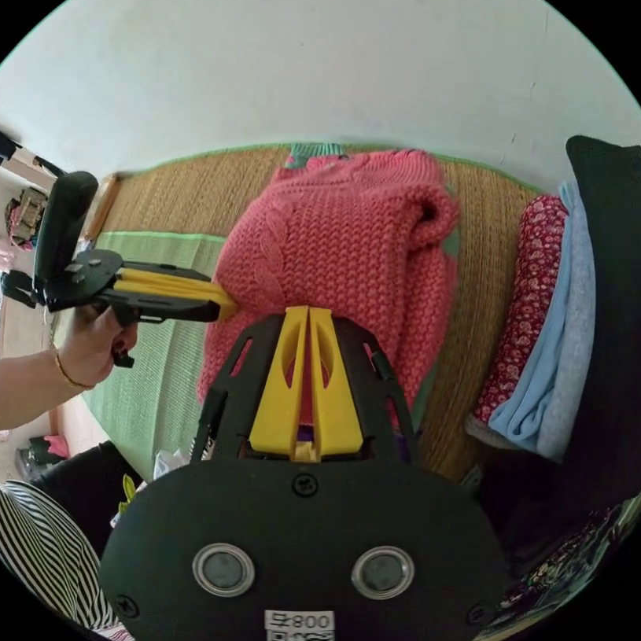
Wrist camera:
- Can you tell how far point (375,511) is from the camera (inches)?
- It's about 1.6 in away.
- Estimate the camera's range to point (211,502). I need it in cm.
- It's 3.9 cm away.
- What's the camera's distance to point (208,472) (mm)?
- About 45 mm from the camera.
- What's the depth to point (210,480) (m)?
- Maybe 0.043 m.
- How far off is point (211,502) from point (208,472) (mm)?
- The distance is about 8 mm.
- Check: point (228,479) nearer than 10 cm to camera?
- Yes
